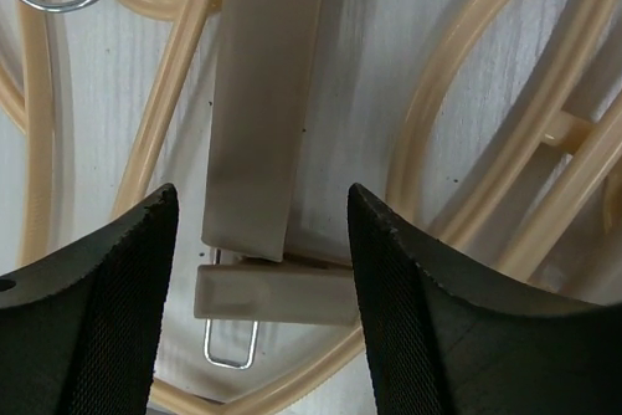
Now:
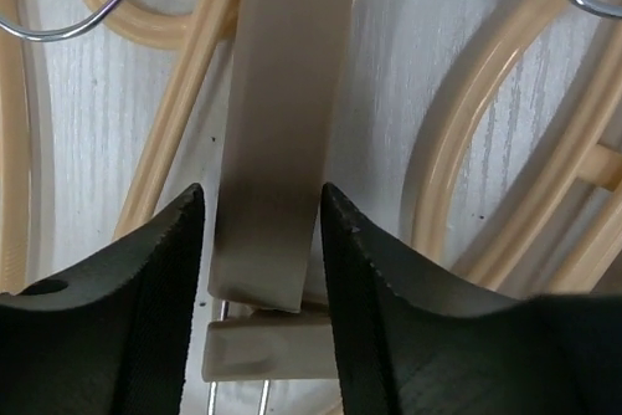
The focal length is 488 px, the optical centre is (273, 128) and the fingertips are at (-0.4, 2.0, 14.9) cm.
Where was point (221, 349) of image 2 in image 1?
[211, 290]
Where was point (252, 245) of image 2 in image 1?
[238, 203]
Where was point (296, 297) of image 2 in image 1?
[278, 248]
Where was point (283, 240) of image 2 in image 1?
[267, 199]
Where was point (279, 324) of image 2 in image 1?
[264, 271]
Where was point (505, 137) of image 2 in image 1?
[478, 104]
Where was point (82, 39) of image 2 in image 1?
[96, 11]
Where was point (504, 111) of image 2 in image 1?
[477, 79]
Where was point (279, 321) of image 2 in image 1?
[264, 268]
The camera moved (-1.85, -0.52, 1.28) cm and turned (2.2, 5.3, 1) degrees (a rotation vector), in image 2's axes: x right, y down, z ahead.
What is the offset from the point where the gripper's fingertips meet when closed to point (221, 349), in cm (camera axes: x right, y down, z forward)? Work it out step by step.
Same point in image 1: (211, 290)
Lens distortion: small
Without the rotation = (211, 290) rotated by (-2.2, -5.3, -1) degrees = (166, 315)
Disparity in x = 166 - 221 = -55 px
Pixels from centre = 166 - 273 = -107 px
Depth = (focal length · move right - pixels from centre · move ahead) / disparity = (488 · (-1.85) - (-107) · 1.28) / (-55) = (-902.8 - (-136.96)) / (-55) = -765.84 / (-55) = 13.9 cm
Right of the camera = (x - centre x) · depth / focal length = (221 - 273) · 13.9 / 488 = -1.5 cm
Down from the camera = (y - centre y) · depth / focal length = (349 - 128) · 13.9 / 488 = 6.3 cm
Offset = (right, down, depth) - fingertips = (-1.5, 6.3, 13.9) - (-0.4, 2.0, 14.9) = (-1.1, 4.3, -1.0) cm
Between the fingers? no
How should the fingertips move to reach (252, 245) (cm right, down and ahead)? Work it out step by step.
Same point in image 1: (238, 203)
Lens distortion: small
Without the rotation = (238, 203) rotated by (-2.2, -5.3, -1) degrees = (193, 224)
Disparity in x = 193 - 252 = -59 px
Pixels from centre = 193 - 273 = -80 px
Depth = (focal length · move right - pixels from centre · move ahead) / disparity = (488 · (-1.85) - (-80) · 1.28) / (-59) = (-902.8 - (-102.4)) / (-59) = -800.4 / (-59) = 13.6 cm
Right of the camera = (x - centre x) · depth / focal length = (252 - 273) · 13.6 / 488 = -0.6 cm
Down from the camera = (y - centre y) · depth / focal length = (245 - 128) · 13.6 / 488 = 3.3 cm
Offset = (right, down, depth) - fingertips = (-0.6, 3.3, 13.6) - (-0.4, 2.0, 14.9) = (-0.2, 1.3, -1.3) cm
Between the fingers? yes
